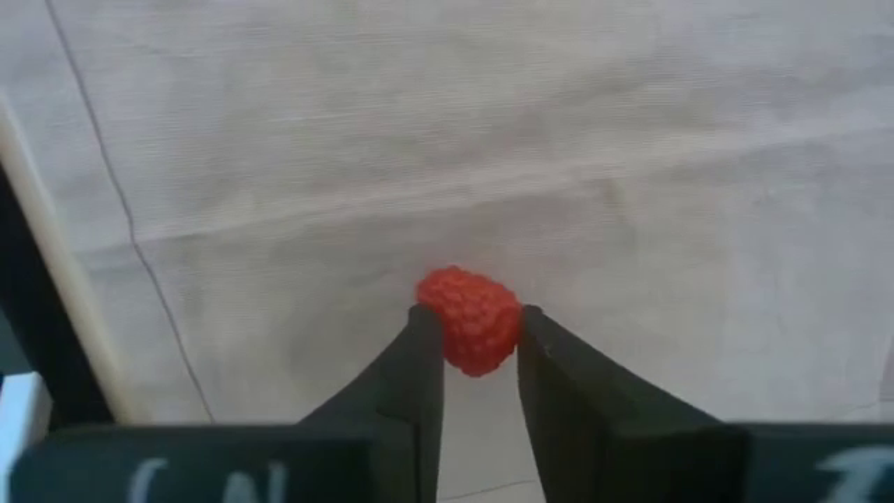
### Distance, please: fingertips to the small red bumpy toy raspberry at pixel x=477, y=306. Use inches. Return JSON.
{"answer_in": 0.7}

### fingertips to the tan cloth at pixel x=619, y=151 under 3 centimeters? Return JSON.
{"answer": false}

